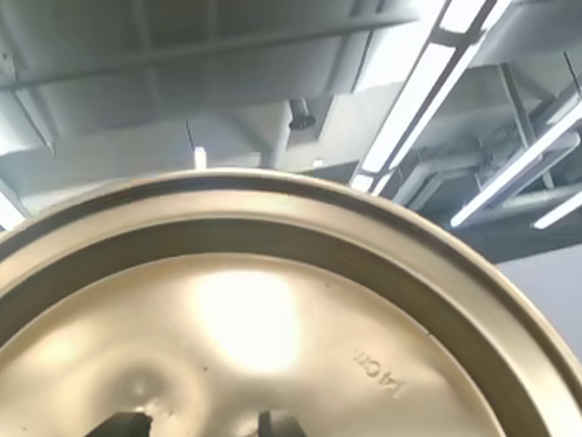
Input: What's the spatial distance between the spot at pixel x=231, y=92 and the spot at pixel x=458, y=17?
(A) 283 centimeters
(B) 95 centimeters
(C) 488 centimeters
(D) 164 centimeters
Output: B
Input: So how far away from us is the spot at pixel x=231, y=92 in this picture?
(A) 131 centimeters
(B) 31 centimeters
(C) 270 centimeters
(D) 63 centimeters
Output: C
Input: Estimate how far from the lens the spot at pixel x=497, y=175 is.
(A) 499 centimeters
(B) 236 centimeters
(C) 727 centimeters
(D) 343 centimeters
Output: A
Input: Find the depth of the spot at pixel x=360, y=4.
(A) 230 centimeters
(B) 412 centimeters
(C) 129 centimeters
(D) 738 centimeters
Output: A
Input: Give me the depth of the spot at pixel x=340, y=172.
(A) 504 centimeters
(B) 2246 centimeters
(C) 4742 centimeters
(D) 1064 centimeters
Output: A
